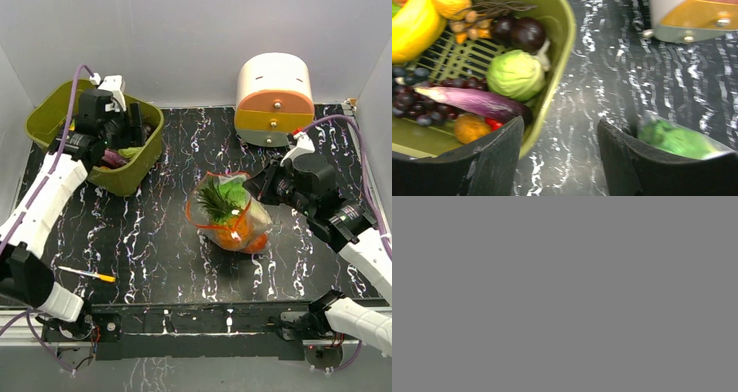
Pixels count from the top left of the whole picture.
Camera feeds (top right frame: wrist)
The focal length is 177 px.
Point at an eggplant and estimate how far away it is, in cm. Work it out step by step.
Pixel: (470, 102)
Opposite edges: (435, 87), (529, 118)
Size in pixels = √((529 - 435)² + (118 - 87)²) = 99 px
Real size ≈ 14.4 cm
Distance from the camera = focal length × real size / size in pixels = 177 × 14.4 / 99 = 25.7 cm
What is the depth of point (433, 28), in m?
0.299
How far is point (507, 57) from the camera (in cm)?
28.2
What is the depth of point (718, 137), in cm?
48.8
